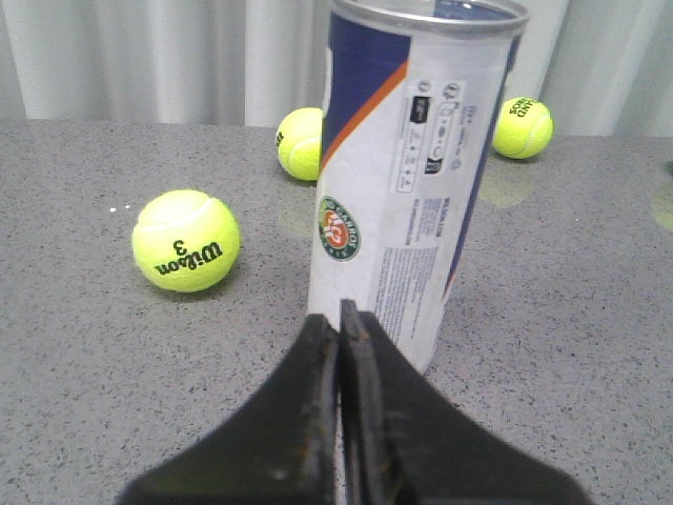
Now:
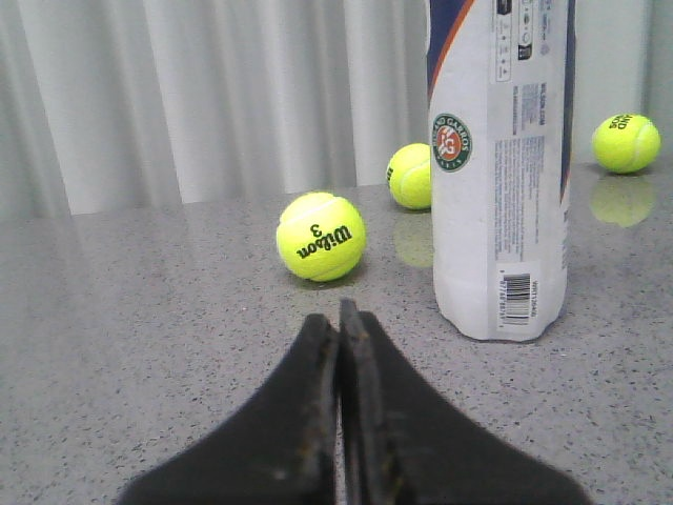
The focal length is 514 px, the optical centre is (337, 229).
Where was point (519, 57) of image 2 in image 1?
[426, 170]
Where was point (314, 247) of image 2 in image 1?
[176, 266]
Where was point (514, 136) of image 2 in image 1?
[407, 246]
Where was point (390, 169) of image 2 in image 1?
[280, 134]
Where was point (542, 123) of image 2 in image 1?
[438, 235]
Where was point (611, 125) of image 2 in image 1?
[511, 110]
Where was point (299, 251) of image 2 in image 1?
[157, 267]
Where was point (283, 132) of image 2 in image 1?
[159, 51]
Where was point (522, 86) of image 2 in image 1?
[423, 200]
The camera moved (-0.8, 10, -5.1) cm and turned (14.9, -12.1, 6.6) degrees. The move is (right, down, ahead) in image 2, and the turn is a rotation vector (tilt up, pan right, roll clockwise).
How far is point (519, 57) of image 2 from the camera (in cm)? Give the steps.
In image 1: (426, 170)
Lens distortion: small
Without the rotation = (426, 170) rotated by (-14.9, 12.1, -6.6) degrees = (544, 288)
Disparity in y = 288 - 57 = 231 px
Pixels from centre = 288 - 229 = 59 px
Depth = (focal length * move down - pixels from centre * move ahead) / disparity = (514 * 10 - 59 * (-5.1)) / 231 = (5140 - (-300.9)) / 231 = 5440.9 / 231 = 23.6 cm
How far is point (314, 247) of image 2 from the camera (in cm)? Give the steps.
In image 1: (176, 266)
Lens distortion: small
Without the rotation = (176, 266) rotated by (-14.9, 12.1, -6.6) degrees = (297, 414)
Disparity in y = 414 - 247 = 167 px
Pixels from centre = 414 - 229 = 185 px
Depth = (focal length * move down - pixels from centre * move ahead) / disparity = (514 * 10 - 185 * (-5.1)) / 167 = (5140 - (-943.5)) / 167 = 6083.5 / 167 = 36.4 cm
